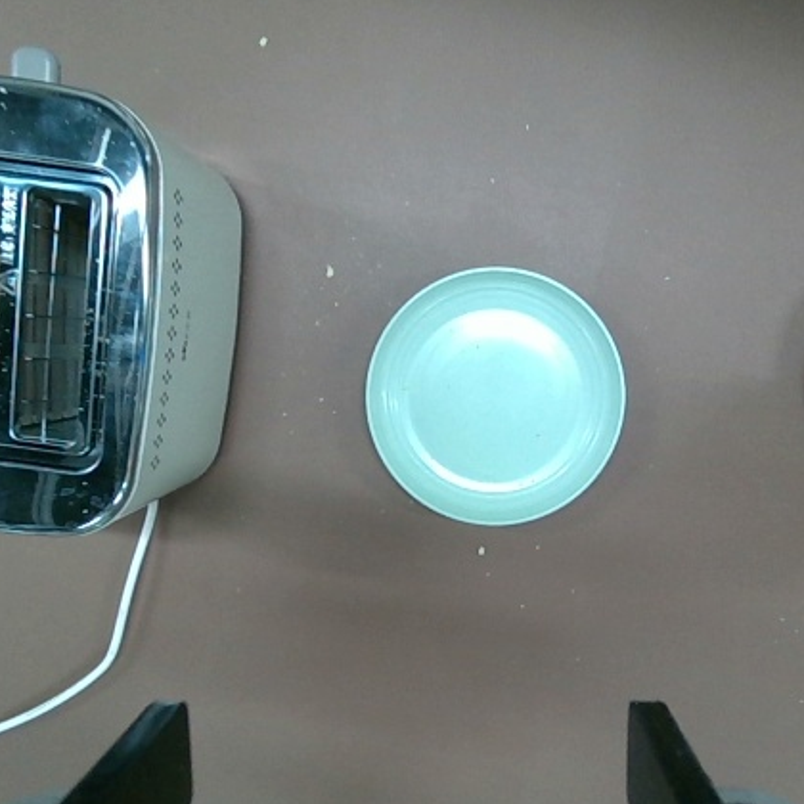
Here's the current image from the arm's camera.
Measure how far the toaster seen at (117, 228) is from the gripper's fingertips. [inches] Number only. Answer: 13.3
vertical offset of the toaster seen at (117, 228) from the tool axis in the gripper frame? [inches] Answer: up by 6.0
